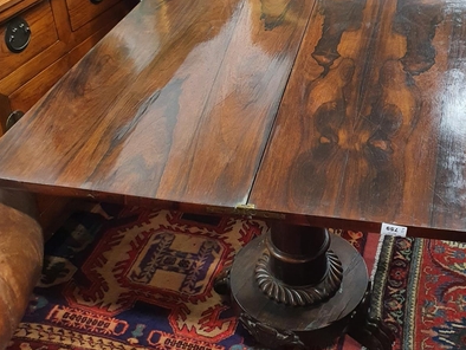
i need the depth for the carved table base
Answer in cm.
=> 241 centimetres
